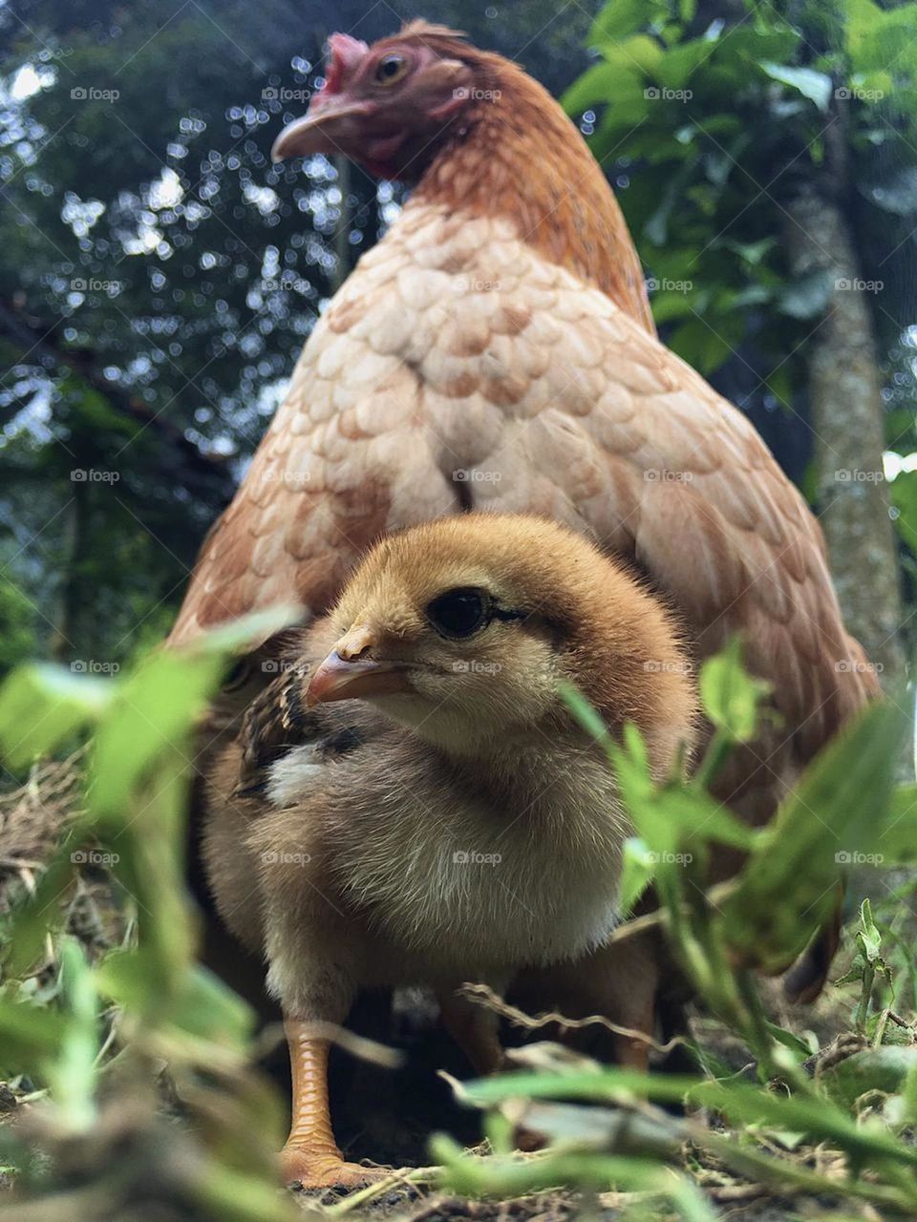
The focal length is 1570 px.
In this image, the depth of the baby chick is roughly 0.238 m.
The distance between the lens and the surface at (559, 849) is 0.232 m.
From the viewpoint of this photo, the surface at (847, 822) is 0.149 m away.
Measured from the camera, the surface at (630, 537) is 0.265 m away.
